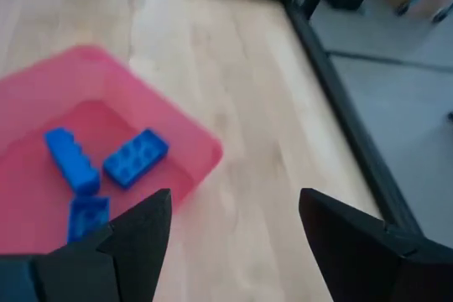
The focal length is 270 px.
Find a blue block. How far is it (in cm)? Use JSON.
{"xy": [128, 164], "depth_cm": 26.4}
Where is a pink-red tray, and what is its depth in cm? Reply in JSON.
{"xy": [5, 192], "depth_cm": 24.1}
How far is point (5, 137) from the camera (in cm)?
25.5
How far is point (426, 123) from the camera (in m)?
1.978
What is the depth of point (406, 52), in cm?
250.2
